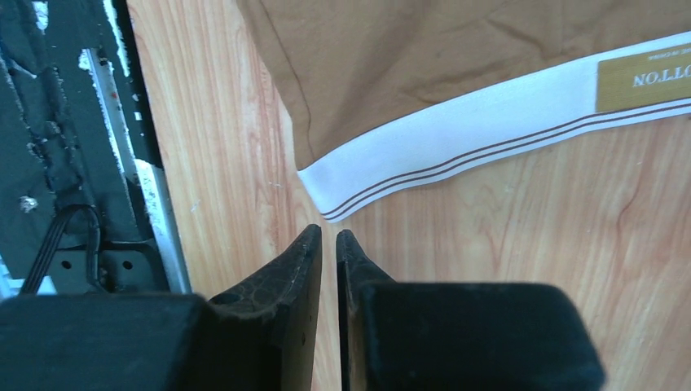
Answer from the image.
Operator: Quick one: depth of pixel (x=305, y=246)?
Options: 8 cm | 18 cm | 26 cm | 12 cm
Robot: 12 cm
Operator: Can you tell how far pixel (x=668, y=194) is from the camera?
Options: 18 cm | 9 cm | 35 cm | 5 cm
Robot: 18 cm
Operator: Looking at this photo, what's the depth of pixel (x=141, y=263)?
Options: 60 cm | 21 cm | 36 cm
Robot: 21 cm
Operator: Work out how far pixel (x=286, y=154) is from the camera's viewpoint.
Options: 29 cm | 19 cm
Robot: 19 cm
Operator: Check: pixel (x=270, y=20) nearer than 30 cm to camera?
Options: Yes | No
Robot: Yes
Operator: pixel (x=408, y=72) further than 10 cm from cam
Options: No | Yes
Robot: Yes
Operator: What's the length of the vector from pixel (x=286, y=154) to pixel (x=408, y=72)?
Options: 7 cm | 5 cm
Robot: 7 cm
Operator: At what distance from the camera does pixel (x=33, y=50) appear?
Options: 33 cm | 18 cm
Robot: 18 cm
